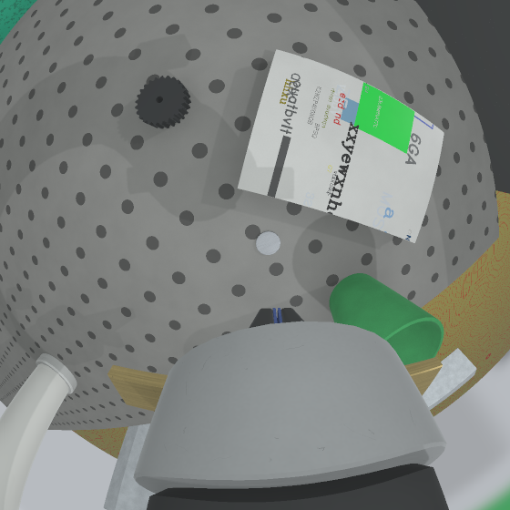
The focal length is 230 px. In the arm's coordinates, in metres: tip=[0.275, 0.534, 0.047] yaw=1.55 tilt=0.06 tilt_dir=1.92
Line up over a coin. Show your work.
Coin: at (268, 242)
Spot straight below the gripper: (262, 253)
Gap right in the image ~ 0.004 m
Gap up in the image ~ 0.011 m
Image right, in the arm's axes = (cos(yaw), sin(yaw)) = (cos(1.55), sin(1.55)) = (0.021, 1.000)
Image up, in the arm's axes = (-sin(yaw), cos(yaw)) = (-1.000, 0.021)
Move = gap right * image right + gap up * image up = 0.004 * (0.021, 1.000) + 0.011 * (-1.000, 0.021) = (-0.011, 0.004) m
New position = tip + move = (0.275, 0.534) + (-0.011, 0.004) = (0.264, 0.538) m
Distance to move = sqrt((-0.011)**2 + 0.004**2) = 0.012 m
Lined up already (within 0.02 m)? 0.012 < 0.02, so yes
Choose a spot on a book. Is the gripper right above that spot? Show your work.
Book: at (341, 147)
Spot straight below the gripper: (262, 253)
Gap right in the image ~ 0.060 m
Gap up in the image ~ 0.095 m
Image right, in the arm's axes = (cos(yaw), sin(yaw)) = (cos(1.55), sin(1.55)) = (0.021, 1.000)
Image up, in the arm's axes = (-sin(yaw), cos(yaw)) = (-1.000, 0.021)
Move = gap right * image right + gap up * image up = 0.060 * (0.021, 1.000) + 0.095 * (-1.000, 0.021) = (-0.094, 0.062) m
New position = tip + move = (0.275, 0.534) + (-0.094, 0.062) = (0.181, 0.596) m
Distance to move = sqrt((-0.094)**2 + 0.062**2) = 0.113 m
Lined up (within 0.02 m)? 0.113 >= 0.02, so no
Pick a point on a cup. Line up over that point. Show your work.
Cup: at (387, 317)
Spot straight below the gripper: (262, 253)
Gap right in the image ~ 0.081 m
Gap up in the image ~ -0.017 m
Image right, in the arm's axes = (cos(yaw), sin(yaw)) = (cos(1.55), sin(1.55)) = (0.021, 1.000)
Image up, in the arm's axes = (-sin(yaw), cos(yaw)) = (-1.000, 0.021)
Move = gap right * image right + gap up * image up = 0.081 * (0.021, 1.000) + (-0.017) * (-1.000, 0.021) = (0.019, 0.081) m
New position = tip + move = (0.275, 0.534) + (0.019, 0.081) = (0.294, 0.615) m
Distance to move = sqrt(0.019**2 + 0.081**2) = 0.083 m
Lined up already (within 0.02 m)? 0.083 >= 0.02, so no
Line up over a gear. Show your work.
Gear: at (168, 105)
Spot straight below the gripper: (262, 253)
Gap right in the image ~ -0.076 m
Gap up in the image ~ 0.131 m
Image right, in the arm's axes = (cos(yaw), sin(yaw)) = (cos(1.55), sin(1.55)) = (0.021, 1.000)
Image up, in the arm's axes = (-sin(yaw), cos(yaw)) = (-1.000, 0.021)
Move = gap right * image right + gap up * image up = -0.076 * (0.021, 1.000) + 0.131 * (-1.000, 0.021) = (-0.133, -0.073) m
New position = tip + move = (0.275, 0.534) + (-0.133, -0.073) = (0.142, 0.461) m
Distance to move = sqrt((-0.133)**2 + (-0.073)**2) = 0.152 m
Lined up already (within 0.02 m)? 0.152 >= 0.02, so no
